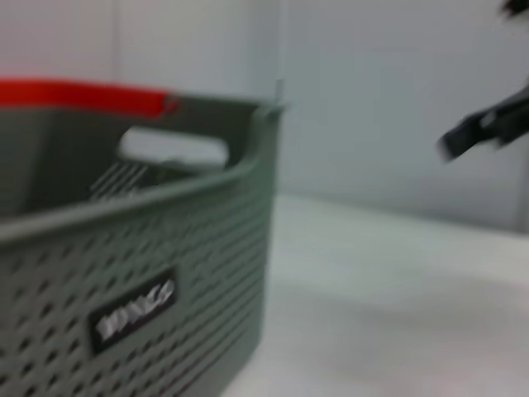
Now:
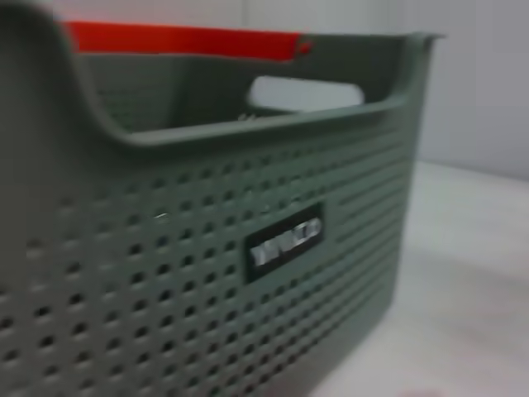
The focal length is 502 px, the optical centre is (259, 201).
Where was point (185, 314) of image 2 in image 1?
[25, 395]
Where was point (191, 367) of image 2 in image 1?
out of view
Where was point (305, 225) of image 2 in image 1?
[157, 289]
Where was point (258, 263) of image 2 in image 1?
[105, 334]
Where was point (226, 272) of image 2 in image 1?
[69, 349]
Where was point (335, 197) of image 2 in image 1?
[189, 258]
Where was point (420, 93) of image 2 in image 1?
[272, 154]
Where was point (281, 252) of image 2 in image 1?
[131, 319]
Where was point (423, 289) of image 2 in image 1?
[292, 325]
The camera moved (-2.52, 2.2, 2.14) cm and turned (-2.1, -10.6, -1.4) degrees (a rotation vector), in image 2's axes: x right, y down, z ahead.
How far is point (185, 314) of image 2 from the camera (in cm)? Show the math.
Same point in image 1: (25, 395)
Lens distortion: small
Corrected for the turn = (25, 395) rotated by (2.1, 10.6, 1.4) degrees = (128, 358)
Parallax in x = 128 - 185 = -57 px
Pixels from centre = 128 - 259 = -131 px
Depth = (focal length · move right - pixels from centre · move ahead) / parallax = (502 · (-2.52) - (-131) · 2.14) / (-57) = (-1265.04 - (-280.34)) / (-57) = -984.7 / (-57) = 17.3 cm
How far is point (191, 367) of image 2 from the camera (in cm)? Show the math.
Same point in image 1: out of view, so can't triangulate
Depth by eye ≈ 19.1 cm
